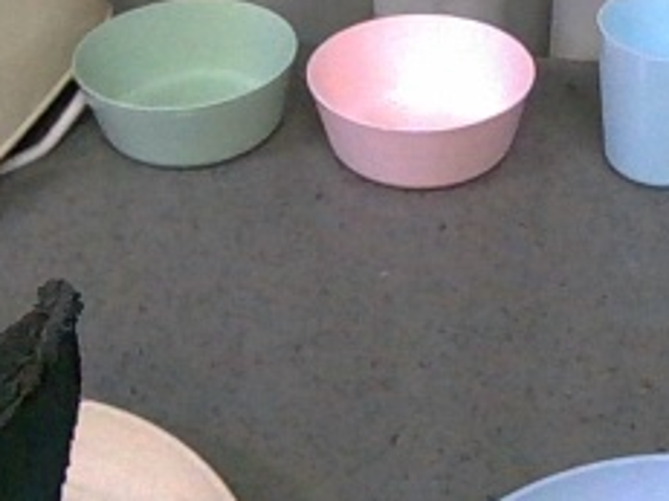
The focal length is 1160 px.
In reality, the green bowl @ (181, 79) is 11 centimetres wide.
